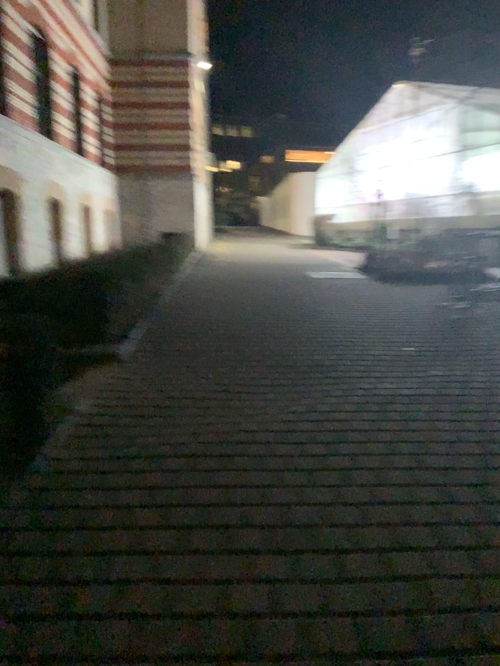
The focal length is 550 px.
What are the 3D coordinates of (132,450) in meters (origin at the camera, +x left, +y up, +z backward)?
(0.74, -0.79, -3.52)

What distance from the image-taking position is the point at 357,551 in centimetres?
246

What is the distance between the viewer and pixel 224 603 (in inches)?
83.6

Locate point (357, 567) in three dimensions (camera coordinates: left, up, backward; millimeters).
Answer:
(-457, -1025, -2352)

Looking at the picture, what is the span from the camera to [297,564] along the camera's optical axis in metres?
2.37

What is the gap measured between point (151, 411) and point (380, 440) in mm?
1714

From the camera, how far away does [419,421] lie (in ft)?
13.2

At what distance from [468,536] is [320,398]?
80.3 inches

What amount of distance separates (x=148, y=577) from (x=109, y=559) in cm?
22

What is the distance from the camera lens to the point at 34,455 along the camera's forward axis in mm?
3379

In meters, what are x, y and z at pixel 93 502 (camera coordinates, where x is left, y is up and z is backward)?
(0.80, -0.91, -2.85)

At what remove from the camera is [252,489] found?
119 inches

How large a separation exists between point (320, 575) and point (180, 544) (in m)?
0.64

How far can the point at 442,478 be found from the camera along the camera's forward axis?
315 cm

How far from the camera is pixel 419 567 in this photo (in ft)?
7.73

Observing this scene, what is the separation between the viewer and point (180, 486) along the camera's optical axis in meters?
3.03
